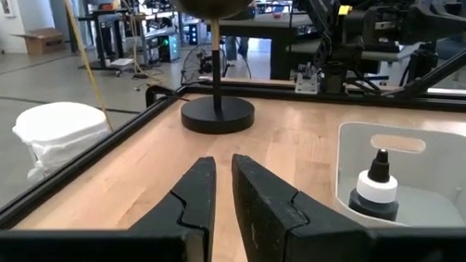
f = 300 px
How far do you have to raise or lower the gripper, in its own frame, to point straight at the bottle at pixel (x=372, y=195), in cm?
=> 11 down
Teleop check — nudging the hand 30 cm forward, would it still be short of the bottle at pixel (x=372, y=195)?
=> no
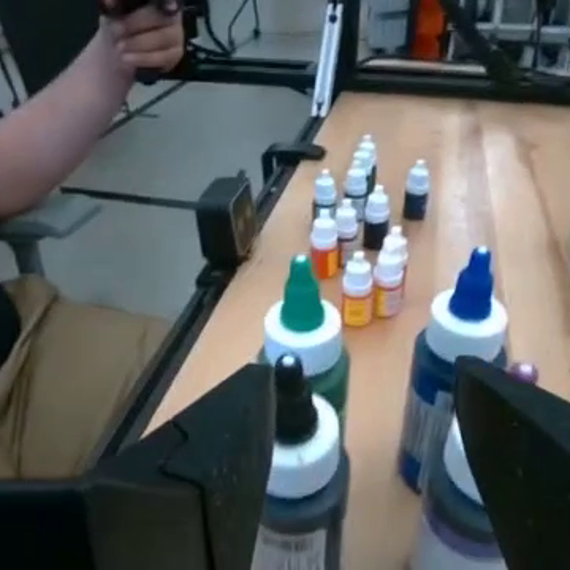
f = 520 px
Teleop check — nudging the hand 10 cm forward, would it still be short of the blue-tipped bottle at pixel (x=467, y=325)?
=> no
